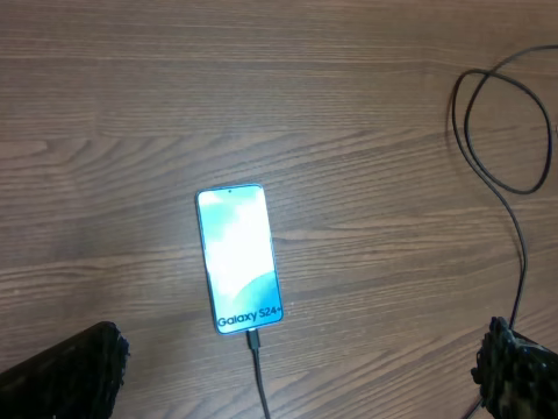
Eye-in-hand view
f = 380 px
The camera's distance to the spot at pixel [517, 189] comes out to 552 millimetres.
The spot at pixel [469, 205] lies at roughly 524 millimetres from the camera.
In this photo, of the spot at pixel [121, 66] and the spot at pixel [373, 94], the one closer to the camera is the spot at pixel [121, 66].
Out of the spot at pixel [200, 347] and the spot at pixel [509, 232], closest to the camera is the spot at pixel [200, 347].
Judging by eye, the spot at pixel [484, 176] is 538 millimetres from the camera.
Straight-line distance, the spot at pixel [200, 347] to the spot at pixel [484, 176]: 454 millimetres.
